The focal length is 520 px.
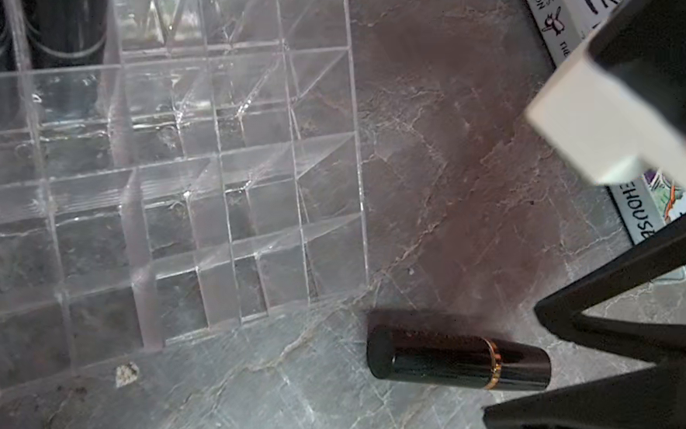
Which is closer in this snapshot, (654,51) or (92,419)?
(654,51)

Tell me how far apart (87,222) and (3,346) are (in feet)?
0.151

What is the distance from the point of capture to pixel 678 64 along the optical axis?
4.72 inches

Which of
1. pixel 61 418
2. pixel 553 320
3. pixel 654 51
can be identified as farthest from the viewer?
pixel 553 320

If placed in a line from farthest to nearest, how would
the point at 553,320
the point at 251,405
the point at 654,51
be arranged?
the point at 553,320 → the point at 251,405 → the point at 654,51

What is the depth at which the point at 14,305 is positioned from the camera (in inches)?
6.27

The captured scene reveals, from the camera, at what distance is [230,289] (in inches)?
7.71

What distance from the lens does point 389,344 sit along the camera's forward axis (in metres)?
0.208

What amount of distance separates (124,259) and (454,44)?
19.6cm

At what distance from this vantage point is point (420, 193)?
9.91 inches

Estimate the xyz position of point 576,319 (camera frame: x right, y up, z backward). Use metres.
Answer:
(0.090, -0.039, -0.227)

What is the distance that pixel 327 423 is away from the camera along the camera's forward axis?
20.6 cm

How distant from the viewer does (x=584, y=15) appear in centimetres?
30.3

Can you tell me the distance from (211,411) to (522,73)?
23.2 cm

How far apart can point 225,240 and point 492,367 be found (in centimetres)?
11.8

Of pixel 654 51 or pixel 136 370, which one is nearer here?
pixel 654 51

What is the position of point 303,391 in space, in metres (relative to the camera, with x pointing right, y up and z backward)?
(-0.017, -0.064, -0.204)

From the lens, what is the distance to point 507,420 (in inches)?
7.39

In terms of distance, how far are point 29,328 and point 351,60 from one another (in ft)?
0.560

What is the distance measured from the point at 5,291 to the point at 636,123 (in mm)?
184

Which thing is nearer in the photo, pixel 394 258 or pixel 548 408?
pixel 548 408

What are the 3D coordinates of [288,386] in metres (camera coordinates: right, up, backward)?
(-0.023, -0.062, -0.201)

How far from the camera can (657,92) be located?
124mm
